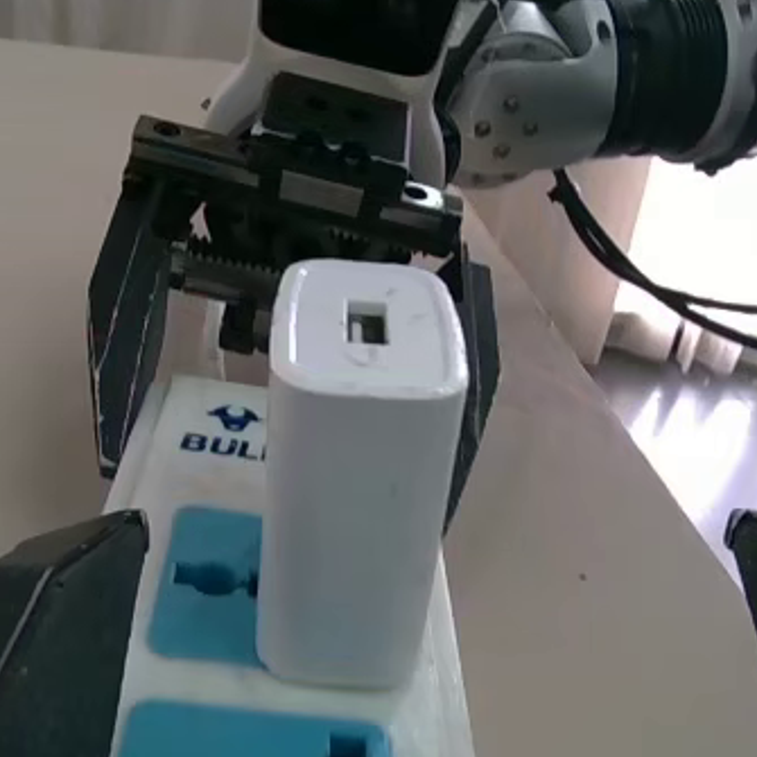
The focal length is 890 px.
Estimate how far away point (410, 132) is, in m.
0.211
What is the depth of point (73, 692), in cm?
7.8
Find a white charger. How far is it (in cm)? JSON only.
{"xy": [369, 360], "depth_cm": 10.8}
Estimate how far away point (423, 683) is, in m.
0.130
